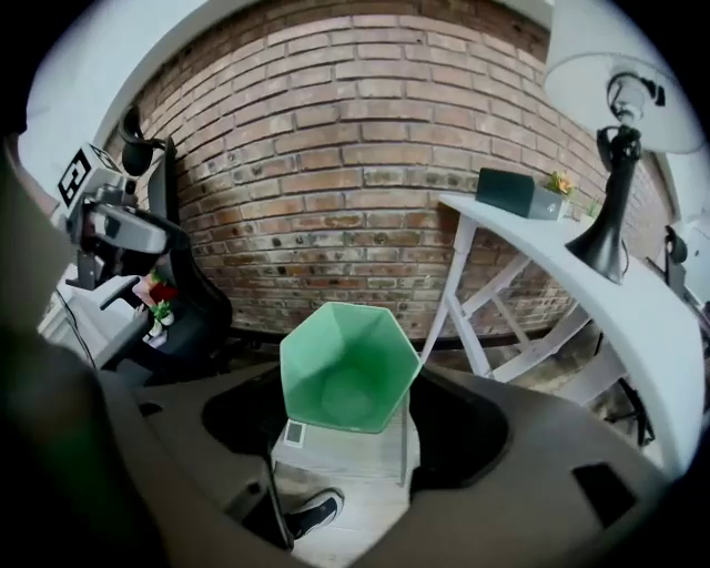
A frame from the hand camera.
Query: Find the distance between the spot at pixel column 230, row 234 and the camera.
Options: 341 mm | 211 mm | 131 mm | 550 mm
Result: 550 mm
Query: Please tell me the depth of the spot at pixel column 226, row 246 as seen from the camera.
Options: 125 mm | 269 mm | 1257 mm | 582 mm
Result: 582 mm
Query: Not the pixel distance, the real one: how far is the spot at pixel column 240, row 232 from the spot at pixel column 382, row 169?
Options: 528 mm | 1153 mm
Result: 528 mm
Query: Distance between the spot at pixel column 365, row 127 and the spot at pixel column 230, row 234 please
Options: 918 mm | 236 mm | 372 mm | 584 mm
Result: 584 mm
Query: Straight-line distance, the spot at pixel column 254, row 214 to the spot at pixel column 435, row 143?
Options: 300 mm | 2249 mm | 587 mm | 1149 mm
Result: 587 mm
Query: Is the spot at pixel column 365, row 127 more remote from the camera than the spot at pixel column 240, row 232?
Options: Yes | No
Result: No
